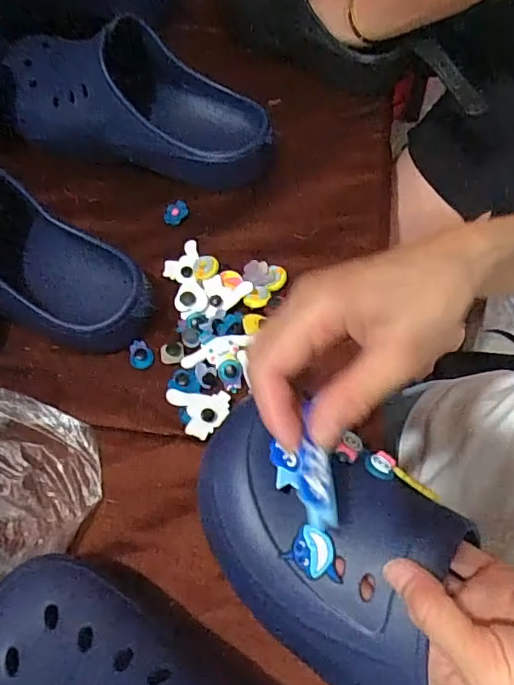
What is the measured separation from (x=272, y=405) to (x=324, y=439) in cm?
3.1

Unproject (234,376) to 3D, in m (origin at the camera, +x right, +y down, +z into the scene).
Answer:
(-0.018, 0.027, 0.415)

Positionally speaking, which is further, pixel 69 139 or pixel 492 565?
pixel 69 139

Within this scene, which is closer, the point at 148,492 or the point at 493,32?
the point at 148,492

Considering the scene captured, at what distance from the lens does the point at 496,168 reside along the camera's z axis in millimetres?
643

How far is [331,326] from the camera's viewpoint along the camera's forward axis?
0.236 m

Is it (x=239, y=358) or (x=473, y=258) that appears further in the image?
(x=239, y=358)

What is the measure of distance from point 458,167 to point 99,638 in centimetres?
62.1

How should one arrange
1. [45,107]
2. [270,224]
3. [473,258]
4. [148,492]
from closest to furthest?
[473,258]
[148,492]
[270,224]
[45,107]

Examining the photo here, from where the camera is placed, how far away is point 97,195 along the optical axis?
0.537 metres

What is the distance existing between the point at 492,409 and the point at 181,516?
0.293m

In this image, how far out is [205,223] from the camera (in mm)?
507

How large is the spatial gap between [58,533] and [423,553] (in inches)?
9.79

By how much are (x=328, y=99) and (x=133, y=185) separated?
0.244 m

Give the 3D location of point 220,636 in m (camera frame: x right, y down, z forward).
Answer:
(-0.023, 0.186, 0.333)

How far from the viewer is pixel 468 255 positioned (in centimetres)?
25.0

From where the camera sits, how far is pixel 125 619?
0.291m

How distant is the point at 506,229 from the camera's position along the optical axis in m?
0.277

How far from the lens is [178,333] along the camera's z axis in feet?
1.453

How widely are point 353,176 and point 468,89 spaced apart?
17.1cm

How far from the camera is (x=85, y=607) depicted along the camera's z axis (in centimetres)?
29.5

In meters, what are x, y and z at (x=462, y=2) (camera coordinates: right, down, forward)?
(0.193, -0.319, 0.494)

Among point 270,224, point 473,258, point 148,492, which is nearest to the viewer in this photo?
point 473,258
